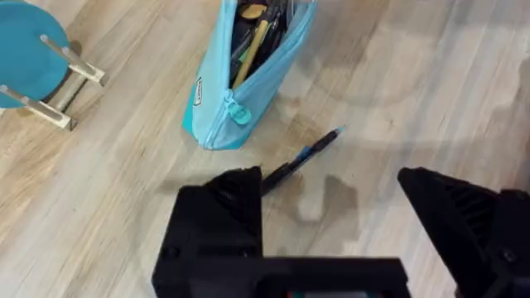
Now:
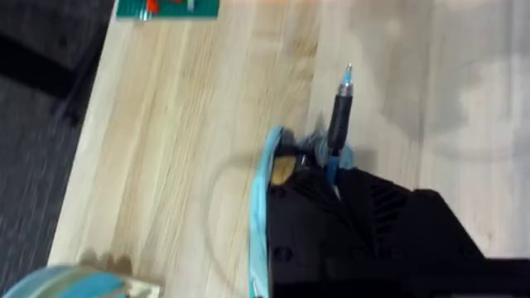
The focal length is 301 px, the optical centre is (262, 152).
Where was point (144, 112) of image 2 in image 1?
out of view
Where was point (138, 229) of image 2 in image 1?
[101, 22]
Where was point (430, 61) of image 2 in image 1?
out of view
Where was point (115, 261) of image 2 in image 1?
[66, 41]
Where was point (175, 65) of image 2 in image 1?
out of view
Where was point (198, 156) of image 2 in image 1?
out of view
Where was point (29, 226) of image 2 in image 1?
out of view
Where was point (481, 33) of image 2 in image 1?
out of view
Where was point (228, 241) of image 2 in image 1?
[184, 60]
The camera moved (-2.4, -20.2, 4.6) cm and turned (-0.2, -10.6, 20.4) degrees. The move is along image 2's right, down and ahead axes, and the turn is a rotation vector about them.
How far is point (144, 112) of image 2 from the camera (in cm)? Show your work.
In image 1: out of view, so can't triangulate
Depth ≈ 41.7 cm
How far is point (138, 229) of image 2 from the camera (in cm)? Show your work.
In image 1: (101, 22)
Lens distortion: small
Without the rotation = (101, 22) rotated by (0.2, 10.6, -20.4) degrees = (134, 82)
Parallax in y = 82 − 229 = -147 px
Pixels from centre = 82 − 152 = -70 px
Depth = (focal length × move down − pixels from centre × move ahead) ÷ parallax = (301 × (-20.2) − (-70) × 4.6) ÷ (-147) = (-6080.2 − (-322)) ÷ (-147) = -5758.2 ÷ (-147) = 39.2 cm
